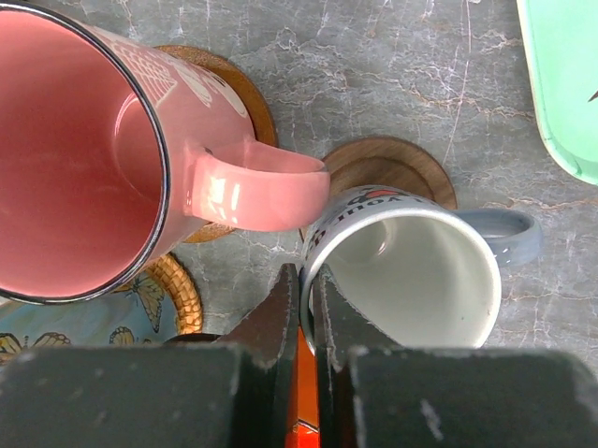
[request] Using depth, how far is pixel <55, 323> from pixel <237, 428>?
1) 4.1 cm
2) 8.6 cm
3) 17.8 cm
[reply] 3
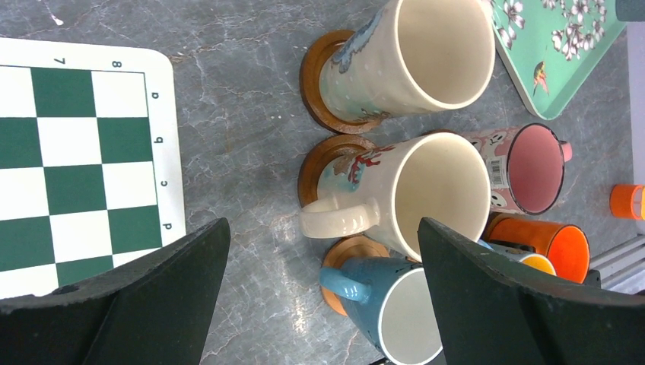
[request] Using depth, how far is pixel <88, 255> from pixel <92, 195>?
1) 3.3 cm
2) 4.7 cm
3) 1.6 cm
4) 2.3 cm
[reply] 2
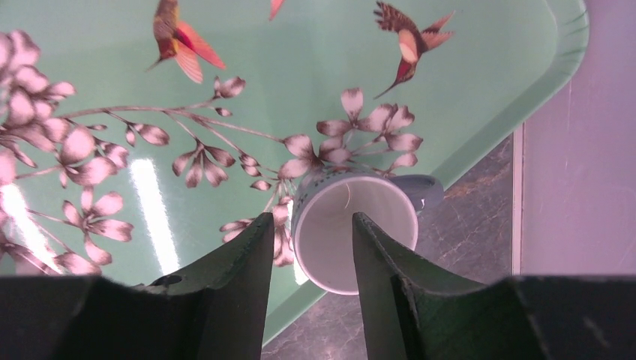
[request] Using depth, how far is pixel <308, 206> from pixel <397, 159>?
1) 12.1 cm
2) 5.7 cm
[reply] 1
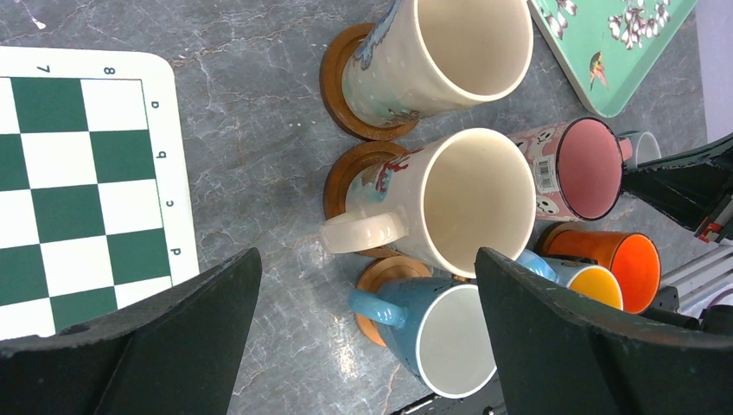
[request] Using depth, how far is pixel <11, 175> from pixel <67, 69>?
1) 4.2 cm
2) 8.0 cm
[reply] 2
